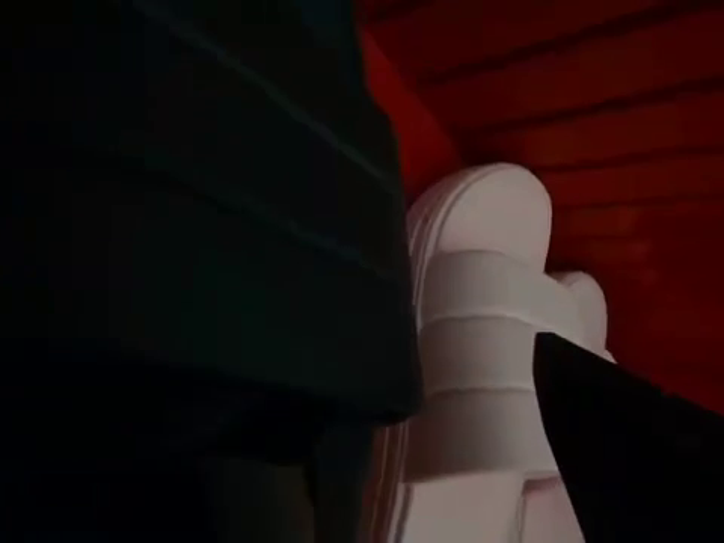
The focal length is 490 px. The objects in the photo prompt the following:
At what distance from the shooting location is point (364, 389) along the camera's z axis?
0.087 metres

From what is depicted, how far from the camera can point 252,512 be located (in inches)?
1.77

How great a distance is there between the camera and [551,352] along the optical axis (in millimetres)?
91

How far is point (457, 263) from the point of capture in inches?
6.43

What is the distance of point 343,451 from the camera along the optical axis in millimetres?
75

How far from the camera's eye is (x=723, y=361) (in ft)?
0.888

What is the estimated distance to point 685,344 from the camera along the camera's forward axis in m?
0.282

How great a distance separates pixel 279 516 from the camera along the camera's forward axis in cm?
5.1

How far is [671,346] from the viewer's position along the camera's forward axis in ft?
0.950
